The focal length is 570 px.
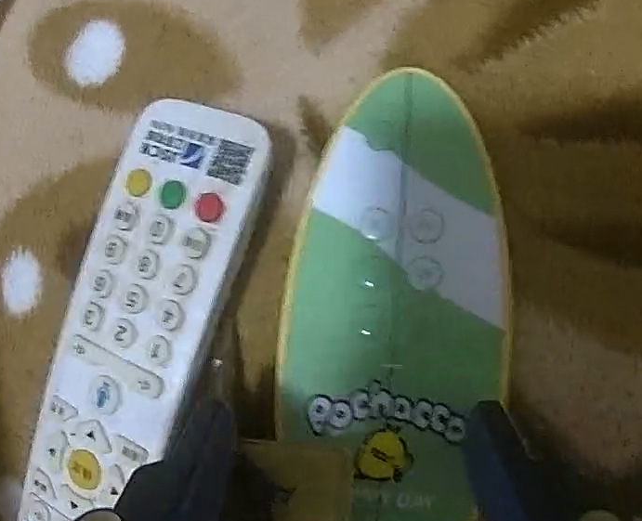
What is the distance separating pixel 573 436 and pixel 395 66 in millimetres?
105

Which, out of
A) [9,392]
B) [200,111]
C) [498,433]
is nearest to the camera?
[498,433]

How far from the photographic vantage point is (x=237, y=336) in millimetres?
145

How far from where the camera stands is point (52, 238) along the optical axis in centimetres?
17.1

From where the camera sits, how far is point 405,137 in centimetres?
14.3

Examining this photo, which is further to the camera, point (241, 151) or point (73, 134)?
point (73, 134)

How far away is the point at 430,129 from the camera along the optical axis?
14.1 centimetres

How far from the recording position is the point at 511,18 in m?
0.141

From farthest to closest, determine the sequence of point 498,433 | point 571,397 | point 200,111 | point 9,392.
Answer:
1. point 9,392
2. point 200,111
3. point 571,397
4. point 498,433

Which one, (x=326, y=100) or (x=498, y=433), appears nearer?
(x=498, y=433)

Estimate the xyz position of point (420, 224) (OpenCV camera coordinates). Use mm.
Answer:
(24, -9, 136)

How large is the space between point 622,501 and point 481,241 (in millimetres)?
71

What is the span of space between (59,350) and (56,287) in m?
0.029

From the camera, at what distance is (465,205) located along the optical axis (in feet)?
0.440

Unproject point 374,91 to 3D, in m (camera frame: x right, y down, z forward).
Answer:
(0.014, -0.045, 0.148)

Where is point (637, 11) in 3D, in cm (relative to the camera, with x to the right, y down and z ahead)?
(8.6, -6.9, 12.9)

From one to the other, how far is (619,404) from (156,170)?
0.127 metres

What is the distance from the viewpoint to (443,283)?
5.18 inches

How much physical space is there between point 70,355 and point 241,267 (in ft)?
0.175

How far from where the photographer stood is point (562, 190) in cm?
12.9

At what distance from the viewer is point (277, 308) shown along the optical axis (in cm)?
14.5

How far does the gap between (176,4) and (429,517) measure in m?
0.173

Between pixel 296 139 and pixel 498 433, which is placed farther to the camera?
pixel 296 139
